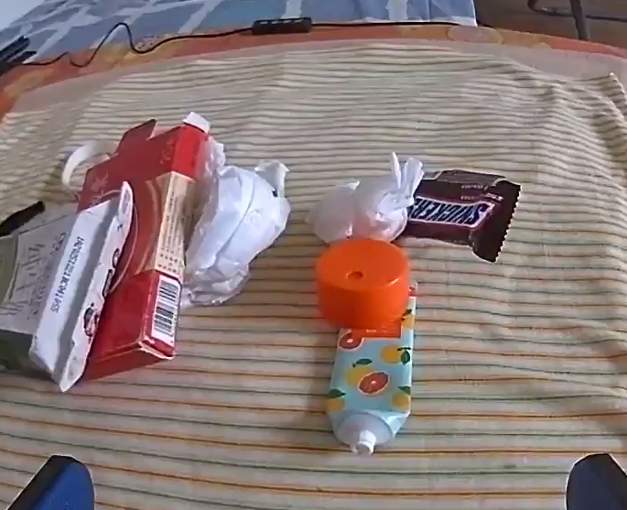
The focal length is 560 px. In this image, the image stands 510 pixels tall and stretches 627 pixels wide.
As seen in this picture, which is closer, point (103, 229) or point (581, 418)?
point (581, 418)

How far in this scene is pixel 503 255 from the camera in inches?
11.78

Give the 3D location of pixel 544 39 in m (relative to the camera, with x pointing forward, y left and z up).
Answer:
(0.569, -0.258, 0.248)

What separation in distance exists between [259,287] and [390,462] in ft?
0.40

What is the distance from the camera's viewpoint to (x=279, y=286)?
0.978 feet

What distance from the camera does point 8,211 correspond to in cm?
38.6

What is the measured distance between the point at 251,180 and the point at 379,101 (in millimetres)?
194

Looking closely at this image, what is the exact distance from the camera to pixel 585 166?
1.146ft

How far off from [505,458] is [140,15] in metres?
0.87

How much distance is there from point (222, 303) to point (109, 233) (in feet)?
0.26

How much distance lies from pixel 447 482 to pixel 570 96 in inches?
13.25

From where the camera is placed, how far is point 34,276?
0.818 ft

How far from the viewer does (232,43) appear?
1.961ft

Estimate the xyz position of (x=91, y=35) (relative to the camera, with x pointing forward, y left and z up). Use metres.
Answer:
(0.801, 0.352, 0.353)

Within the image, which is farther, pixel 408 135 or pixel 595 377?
pixel 408 135

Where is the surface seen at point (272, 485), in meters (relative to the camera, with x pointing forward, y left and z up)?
(0.218, 0.017, -0.095)

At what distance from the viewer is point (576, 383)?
9.08 inches

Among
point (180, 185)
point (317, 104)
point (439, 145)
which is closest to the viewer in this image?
point (180, 185)

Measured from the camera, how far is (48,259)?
0.24m

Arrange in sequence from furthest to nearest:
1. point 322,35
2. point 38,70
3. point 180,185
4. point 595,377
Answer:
point 38,70 > point 322,35 > point 180,185 > point 595,377

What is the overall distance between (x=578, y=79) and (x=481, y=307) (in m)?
0.28

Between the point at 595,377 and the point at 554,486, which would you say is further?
the point at 595,377

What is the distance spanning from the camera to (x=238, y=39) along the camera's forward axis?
1.988 feet
